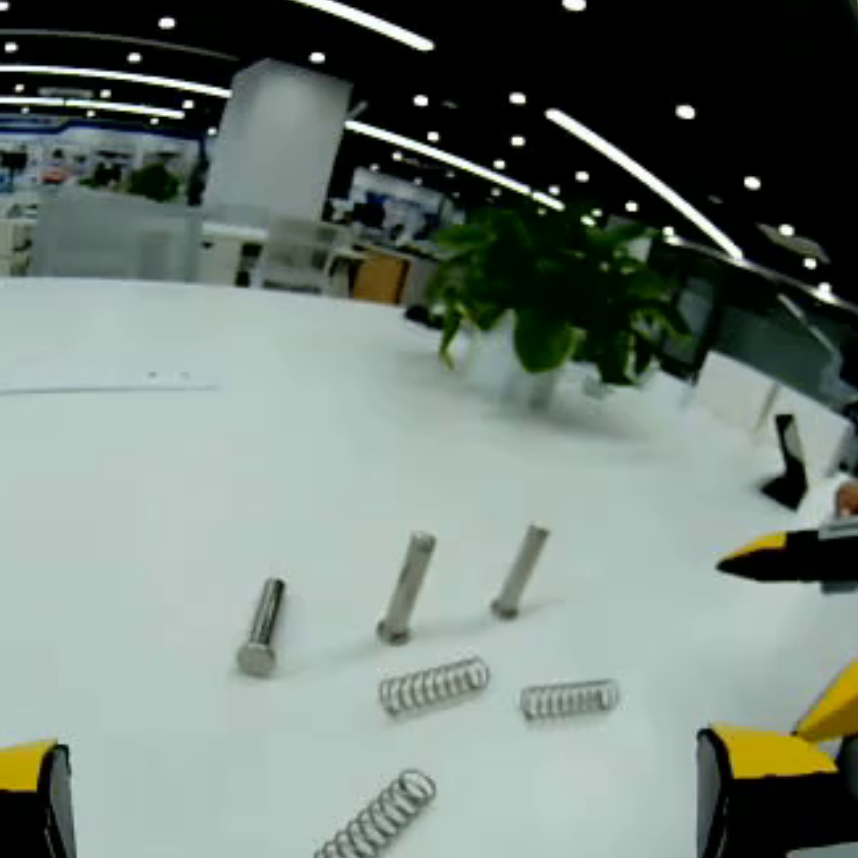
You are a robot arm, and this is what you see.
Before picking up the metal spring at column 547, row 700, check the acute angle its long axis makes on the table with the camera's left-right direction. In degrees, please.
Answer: 16°
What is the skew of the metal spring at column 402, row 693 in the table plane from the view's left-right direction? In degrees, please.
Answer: 33°
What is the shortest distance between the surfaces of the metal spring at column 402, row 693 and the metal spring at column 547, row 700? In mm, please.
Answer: 19 mm
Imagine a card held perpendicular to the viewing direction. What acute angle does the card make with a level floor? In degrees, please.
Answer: 71°
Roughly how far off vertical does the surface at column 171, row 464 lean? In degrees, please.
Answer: 90°
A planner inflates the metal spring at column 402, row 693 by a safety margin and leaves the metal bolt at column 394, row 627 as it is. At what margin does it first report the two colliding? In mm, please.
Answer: 26 mm
